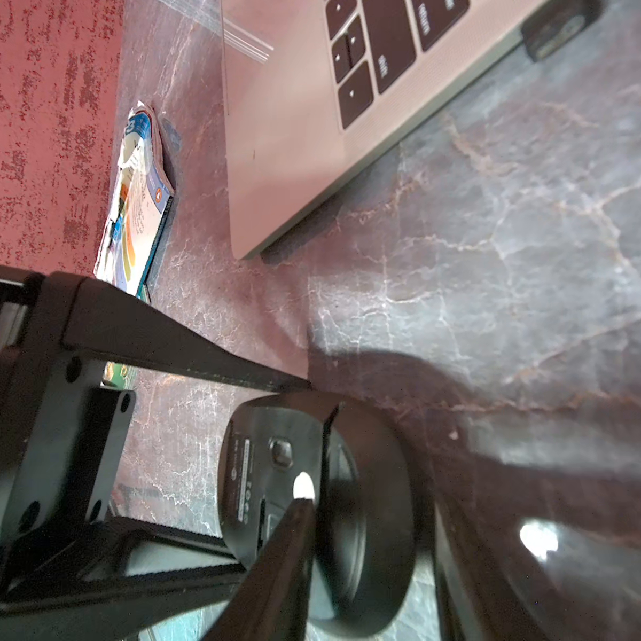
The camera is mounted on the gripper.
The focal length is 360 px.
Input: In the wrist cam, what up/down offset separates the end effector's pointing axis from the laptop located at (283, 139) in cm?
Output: 8.1 cm up
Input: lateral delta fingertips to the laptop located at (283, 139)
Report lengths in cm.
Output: 4.0 cm to the left
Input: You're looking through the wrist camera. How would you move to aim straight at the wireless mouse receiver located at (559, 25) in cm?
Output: 4.2 cm to the right and 10.6 cm up
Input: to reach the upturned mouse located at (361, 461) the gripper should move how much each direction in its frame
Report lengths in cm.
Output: 0.2 cm to the left, 1.6 cm up and 0.3 cm forward
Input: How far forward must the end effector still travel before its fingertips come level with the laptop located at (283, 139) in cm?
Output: 11.4 cm
